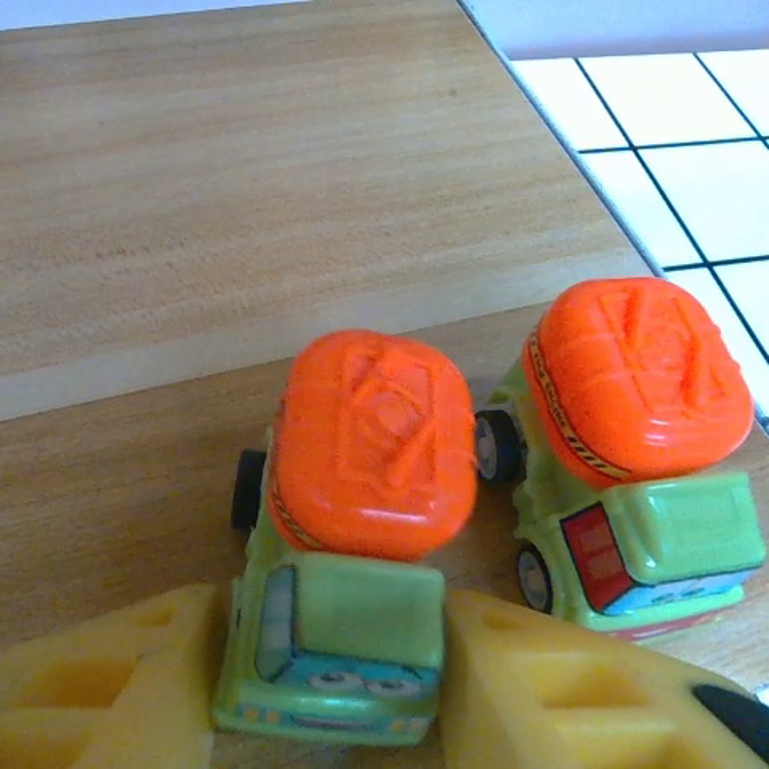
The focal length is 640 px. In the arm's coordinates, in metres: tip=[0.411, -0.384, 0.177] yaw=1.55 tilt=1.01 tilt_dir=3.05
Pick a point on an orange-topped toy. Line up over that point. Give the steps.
Orange-topped toy: pixel (372, 457)
Spot straight below the gripper: (326, 618)
Gap right in the image ~ 0.002 m
Gap up in the image ~ 0.011 m
Image right, in the arm's axes = (cos(yaw), sin(yaw)) = (cos(1.55), sin(1.55)) = (0.021, 1.000)
Image up, in the arm's axes = (-sin(yaw), cos(yaw)) = (-1.000, 0.021)
Move = gap right * image right + gap up * image up = 0.002 * (0.021, 1.000) + 0.011 * (-1.000, 0.021) = (-0.011, 0.002) m
Target = tip + move = (0.411, -0.384) + (-0.011, 0.002) = (0.400, -0.382) m
Distance to move = sqrt((-0.011)**2 + 0.002**2) = 0.011 m
Already lined up (within 0.02 m)? 0.011 < 0.02, so yes
